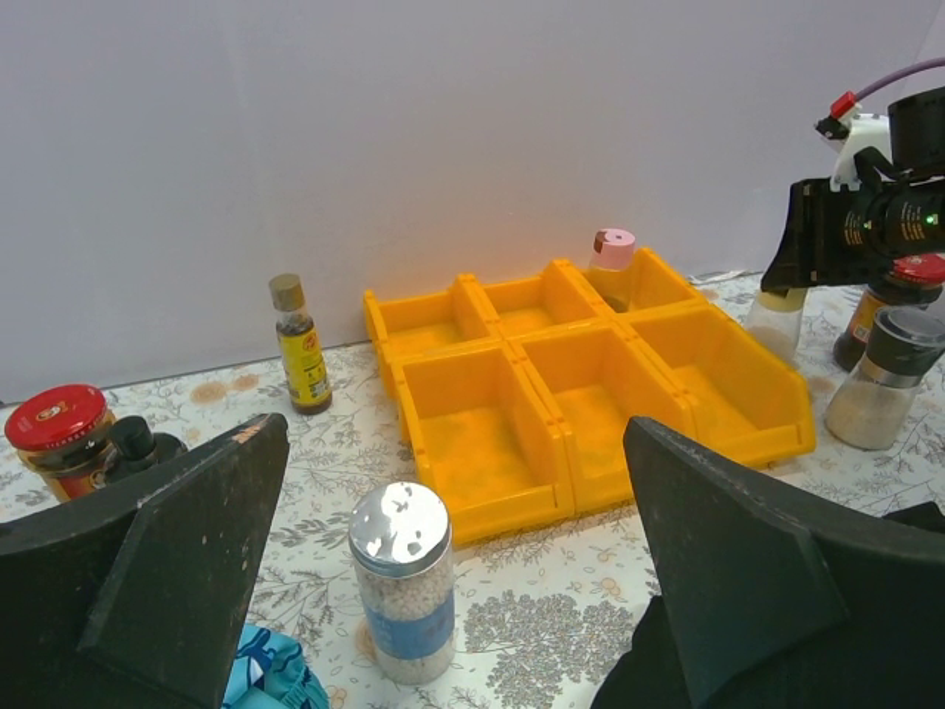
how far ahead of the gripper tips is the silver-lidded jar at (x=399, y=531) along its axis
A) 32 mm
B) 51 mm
B
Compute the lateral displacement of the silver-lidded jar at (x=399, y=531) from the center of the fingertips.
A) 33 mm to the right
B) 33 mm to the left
B
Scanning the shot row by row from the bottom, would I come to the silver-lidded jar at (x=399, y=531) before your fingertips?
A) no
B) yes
B
